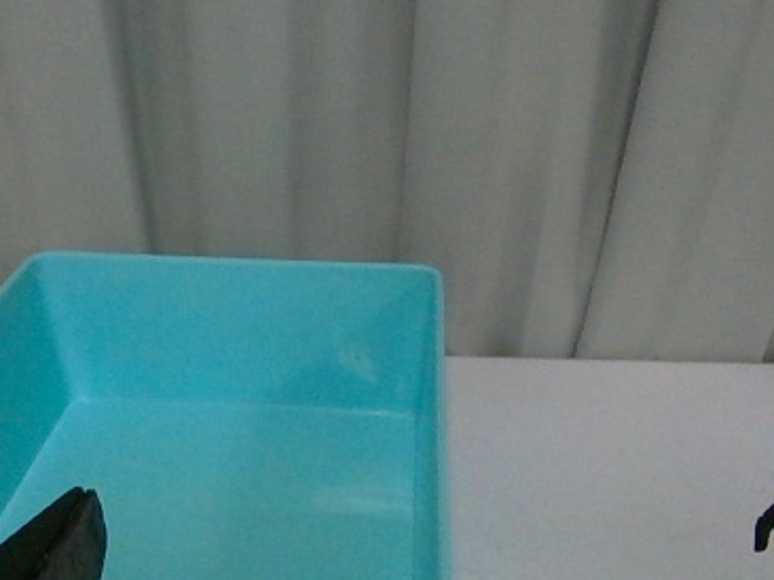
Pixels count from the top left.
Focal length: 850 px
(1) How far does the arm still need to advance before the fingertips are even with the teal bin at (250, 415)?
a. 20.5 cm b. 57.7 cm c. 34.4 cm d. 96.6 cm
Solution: c.
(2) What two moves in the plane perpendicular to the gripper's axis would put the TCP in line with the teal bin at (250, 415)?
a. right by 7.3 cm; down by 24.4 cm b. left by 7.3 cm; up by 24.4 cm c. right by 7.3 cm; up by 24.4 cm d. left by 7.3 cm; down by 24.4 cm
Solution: d.
